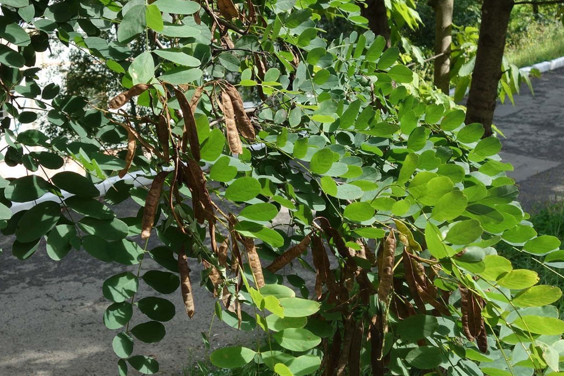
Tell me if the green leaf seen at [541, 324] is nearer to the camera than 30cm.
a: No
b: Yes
a
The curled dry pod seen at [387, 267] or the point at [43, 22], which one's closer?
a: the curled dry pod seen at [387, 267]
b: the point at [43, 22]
a
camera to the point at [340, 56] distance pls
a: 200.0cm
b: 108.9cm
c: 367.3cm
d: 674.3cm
b
